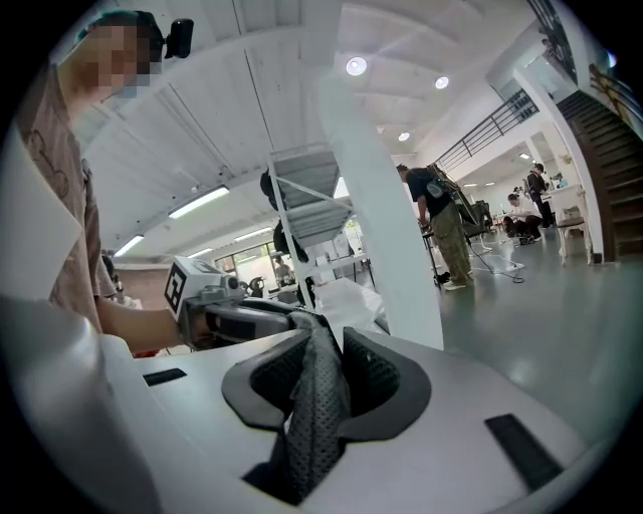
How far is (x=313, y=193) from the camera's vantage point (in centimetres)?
90.9

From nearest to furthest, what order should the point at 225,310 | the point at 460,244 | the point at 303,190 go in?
the point at 225,310, the point at 303,190, the point at 460,244

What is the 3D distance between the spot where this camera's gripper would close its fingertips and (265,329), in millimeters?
53

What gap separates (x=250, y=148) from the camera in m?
1.679

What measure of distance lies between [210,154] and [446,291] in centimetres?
339.9

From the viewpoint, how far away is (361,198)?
75.5 cm

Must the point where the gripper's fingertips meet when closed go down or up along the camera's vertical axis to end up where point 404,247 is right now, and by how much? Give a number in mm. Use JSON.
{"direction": "up", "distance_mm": 97}

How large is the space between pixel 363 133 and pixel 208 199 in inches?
91.10

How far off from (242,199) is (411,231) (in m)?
3.325

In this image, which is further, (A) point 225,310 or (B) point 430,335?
(B) point 430,335

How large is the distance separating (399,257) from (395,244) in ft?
0.222

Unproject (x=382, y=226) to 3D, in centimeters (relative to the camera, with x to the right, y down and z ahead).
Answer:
(26.9, -14.7, 71.2)

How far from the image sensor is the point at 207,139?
1.236 m

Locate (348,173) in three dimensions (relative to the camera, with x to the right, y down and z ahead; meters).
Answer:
(0.118, -0.476, 0.799)

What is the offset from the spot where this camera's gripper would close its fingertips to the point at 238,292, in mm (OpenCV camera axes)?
(-118, -2, 85)

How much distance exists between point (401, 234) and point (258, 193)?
3124 millimetres

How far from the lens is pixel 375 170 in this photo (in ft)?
2.345

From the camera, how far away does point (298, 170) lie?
3.659 ft

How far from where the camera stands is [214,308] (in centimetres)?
13.3

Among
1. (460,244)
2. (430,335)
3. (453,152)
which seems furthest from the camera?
(453,152)

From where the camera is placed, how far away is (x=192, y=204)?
178.0 centimetres

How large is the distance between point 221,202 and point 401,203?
11.069 ft

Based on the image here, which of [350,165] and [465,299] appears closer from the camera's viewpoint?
[350,165]

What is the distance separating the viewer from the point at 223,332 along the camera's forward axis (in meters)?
0.126

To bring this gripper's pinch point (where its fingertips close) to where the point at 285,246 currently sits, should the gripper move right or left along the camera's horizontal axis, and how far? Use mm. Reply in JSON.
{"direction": "left", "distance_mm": 256}

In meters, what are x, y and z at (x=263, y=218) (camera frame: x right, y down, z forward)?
(-1.713, -1.024, 3.836)

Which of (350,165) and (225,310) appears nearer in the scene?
(225,310)
